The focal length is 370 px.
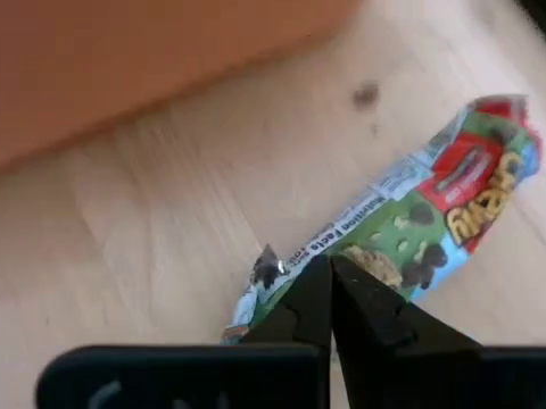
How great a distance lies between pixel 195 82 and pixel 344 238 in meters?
0.069

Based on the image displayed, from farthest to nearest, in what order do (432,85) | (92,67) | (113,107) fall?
(432,85), (113,107), (92,67)

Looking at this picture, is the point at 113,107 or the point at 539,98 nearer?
the point at 113,107

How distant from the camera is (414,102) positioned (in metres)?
0.133

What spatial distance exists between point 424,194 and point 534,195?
5.6 cm

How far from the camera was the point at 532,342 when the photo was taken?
0.113m

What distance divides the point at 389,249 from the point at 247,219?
0.150 ft

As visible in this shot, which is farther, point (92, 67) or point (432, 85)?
point (432, 85)

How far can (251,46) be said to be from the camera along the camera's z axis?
11.4cm

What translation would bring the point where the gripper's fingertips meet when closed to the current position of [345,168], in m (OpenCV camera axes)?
(0.008, -0.032, 0.017)

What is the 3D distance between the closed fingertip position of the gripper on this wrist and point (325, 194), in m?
0.027

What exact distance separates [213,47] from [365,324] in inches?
3.29

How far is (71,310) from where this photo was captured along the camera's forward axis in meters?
0.110

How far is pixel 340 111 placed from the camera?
131 mm

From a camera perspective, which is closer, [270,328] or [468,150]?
[270,328]

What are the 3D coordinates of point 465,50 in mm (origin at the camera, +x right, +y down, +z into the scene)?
(76, -61, 140)

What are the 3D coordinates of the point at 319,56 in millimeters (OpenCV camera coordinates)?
(17, -55, 135)

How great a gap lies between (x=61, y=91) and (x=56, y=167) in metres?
0.033

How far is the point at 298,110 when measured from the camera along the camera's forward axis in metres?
0.130

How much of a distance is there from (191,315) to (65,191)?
56mm

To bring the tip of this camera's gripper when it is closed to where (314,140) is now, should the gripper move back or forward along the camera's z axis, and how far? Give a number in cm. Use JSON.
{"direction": "forward", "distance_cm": 1.9}

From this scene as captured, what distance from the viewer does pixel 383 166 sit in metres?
0.126

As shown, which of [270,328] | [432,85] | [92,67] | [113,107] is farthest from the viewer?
[432,85]

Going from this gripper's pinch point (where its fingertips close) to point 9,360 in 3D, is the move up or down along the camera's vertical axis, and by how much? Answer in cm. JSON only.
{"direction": "down", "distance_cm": 2.4}

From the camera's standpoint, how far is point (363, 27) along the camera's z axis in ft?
0.458

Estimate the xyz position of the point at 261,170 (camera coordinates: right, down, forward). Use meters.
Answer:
(-0.004, -0.011, 0.124)

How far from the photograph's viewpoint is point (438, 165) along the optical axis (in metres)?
0.106
